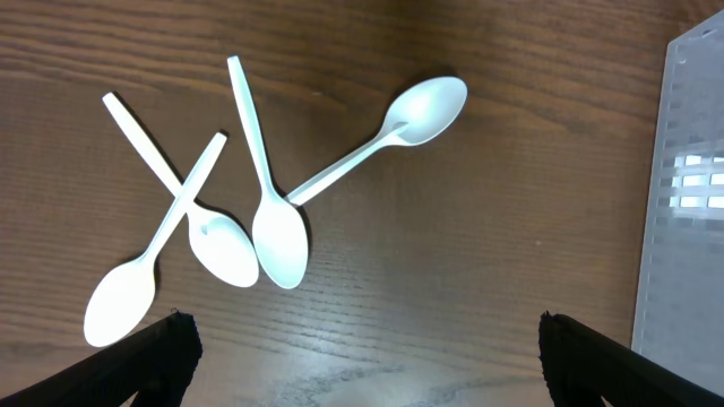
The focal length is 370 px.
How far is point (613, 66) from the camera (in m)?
0.266
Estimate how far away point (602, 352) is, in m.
0.071
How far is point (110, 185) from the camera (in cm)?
26.1
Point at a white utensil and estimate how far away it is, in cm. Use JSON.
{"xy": [121, 299], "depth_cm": 25.6}
